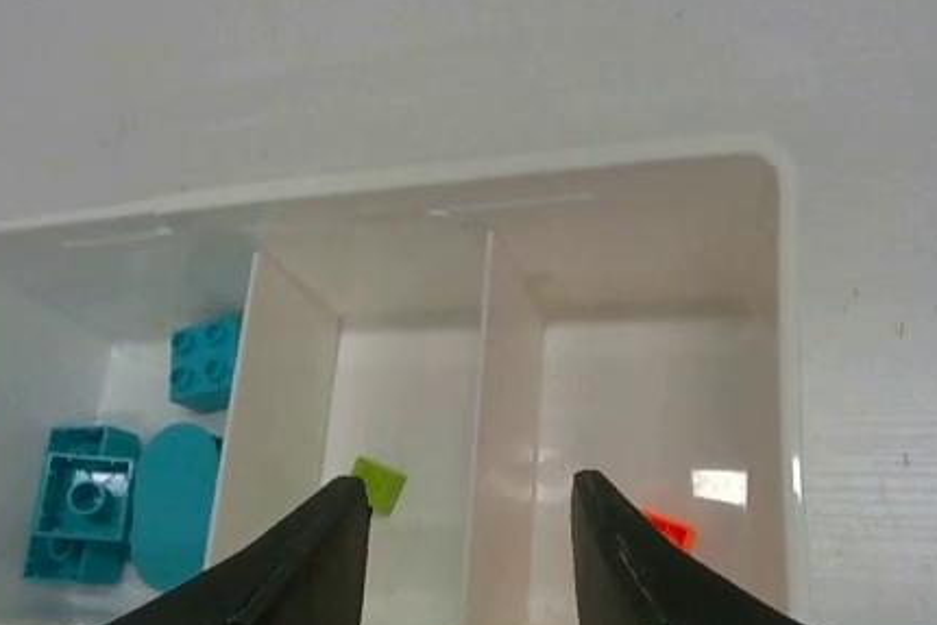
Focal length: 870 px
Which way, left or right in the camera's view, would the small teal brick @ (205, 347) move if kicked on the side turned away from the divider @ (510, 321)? Right
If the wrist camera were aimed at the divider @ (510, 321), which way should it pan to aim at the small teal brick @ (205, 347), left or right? Left
